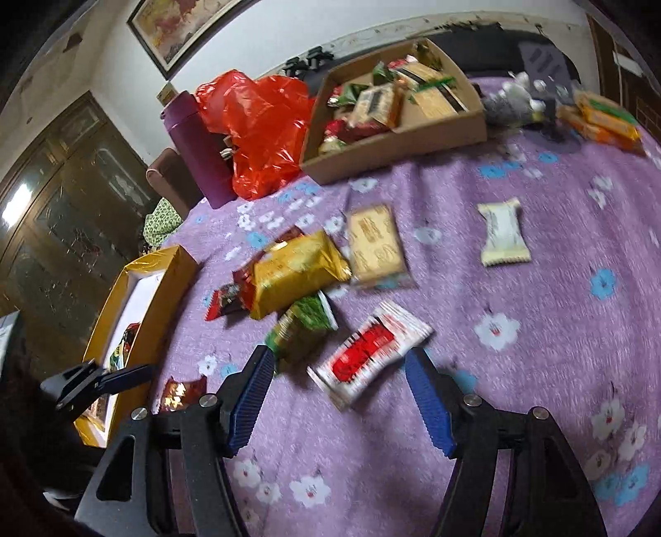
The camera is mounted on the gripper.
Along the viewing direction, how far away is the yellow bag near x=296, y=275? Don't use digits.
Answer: Eighteen centimetres
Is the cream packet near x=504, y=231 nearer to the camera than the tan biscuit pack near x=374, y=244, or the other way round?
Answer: The cream packet
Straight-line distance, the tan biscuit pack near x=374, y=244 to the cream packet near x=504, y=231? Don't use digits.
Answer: Ten centimetres
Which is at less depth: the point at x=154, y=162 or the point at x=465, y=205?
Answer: The point at x=465, y=205
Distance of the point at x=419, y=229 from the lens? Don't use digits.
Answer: Nineteen centimetres
